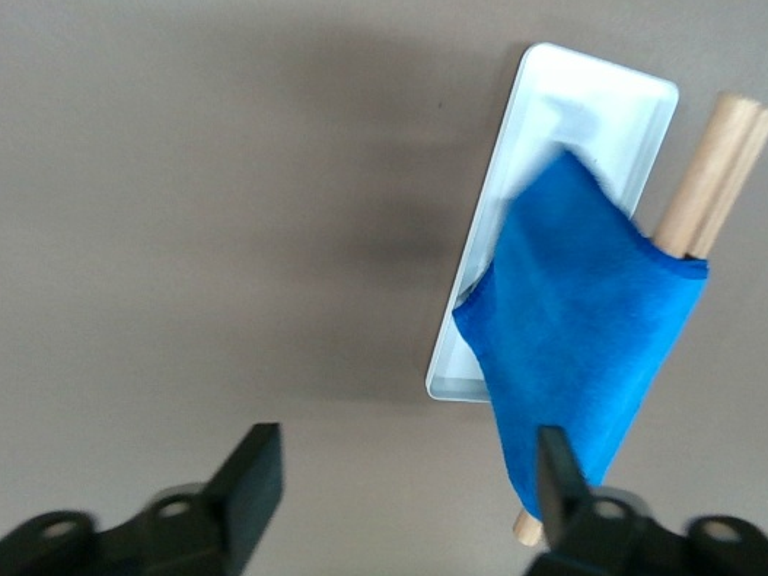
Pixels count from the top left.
Input: In the end effector frame, what up/down move lines me up with the towel at column 585, row 324? Report lengths in inches.
Output: up by 0.9
Input: For alignment with the towel at column 585, row 324, would you move the gripper left or right?
Output: right
Input: In gripper-forward terms, how far away is the towel at column 585, row 324 from the tips? Report lengths in inches. Digits only.
Output: 3.9
